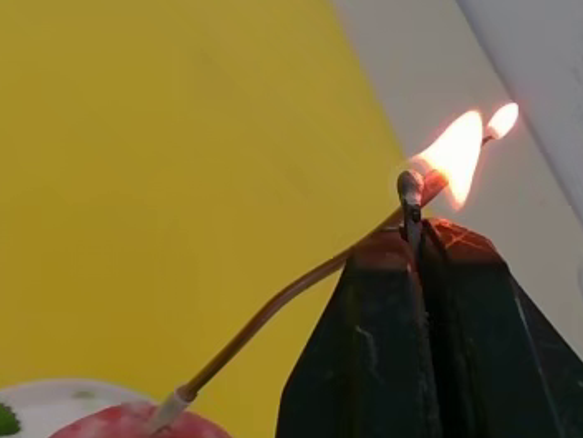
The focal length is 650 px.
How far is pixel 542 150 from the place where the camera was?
0.64 metres

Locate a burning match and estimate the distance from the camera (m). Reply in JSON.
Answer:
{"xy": [413, 194], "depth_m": 0.104}

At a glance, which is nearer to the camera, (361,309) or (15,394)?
(361,309)

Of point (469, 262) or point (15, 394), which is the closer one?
point (469, 262)

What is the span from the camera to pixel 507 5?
66.4 centimetres

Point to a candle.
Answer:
[274, 309]

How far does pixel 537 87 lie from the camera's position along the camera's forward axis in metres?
0.65

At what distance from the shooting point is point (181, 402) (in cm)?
17.7

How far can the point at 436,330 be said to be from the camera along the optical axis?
0.07 meters

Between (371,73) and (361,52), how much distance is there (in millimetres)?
21

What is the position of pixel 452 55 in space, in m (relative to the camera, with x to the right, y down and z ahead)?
(0.154, -0.155, 0.599)

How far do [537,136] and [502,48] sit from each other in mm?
105

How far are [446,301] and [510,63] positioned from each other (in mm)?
652

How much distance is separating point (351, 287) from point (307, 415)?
0.054 feet

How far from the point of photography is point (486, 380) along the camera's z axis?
6.4 cm

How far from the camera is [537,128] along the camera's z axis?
0.65m

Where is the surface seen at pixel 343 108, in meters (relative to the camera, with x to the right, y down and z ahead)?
(0.036, -0.074, 0.434)

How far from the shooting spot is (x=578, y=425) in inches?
2.41
